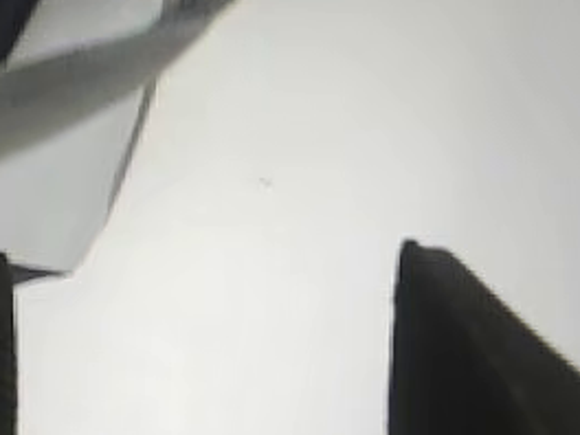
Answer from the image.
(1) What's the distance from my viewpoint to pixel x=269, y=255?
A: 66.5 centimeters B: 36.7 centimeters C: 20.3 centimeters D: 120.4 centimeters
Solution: B: 36.7 centimeters
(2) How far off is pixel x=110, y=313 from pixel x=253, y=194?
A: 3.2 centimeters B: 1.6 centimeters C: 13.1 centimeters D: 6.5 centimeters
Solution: D: 6.5 centimeters
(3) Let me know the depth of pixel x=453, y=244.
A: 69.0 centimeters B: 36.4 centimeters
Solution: B: 36.4 centimeters
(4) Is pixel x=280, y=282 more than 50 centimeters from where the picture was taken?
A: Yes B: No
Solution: B: No
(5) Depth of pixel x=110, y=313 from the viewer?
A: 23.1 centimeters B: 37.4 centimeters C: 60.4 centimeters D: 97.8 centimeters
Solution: B: 37.4 centimeters
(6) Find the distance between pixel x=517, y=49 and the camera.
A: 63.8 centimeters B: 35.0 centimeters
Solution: B: 35.0 centimeters
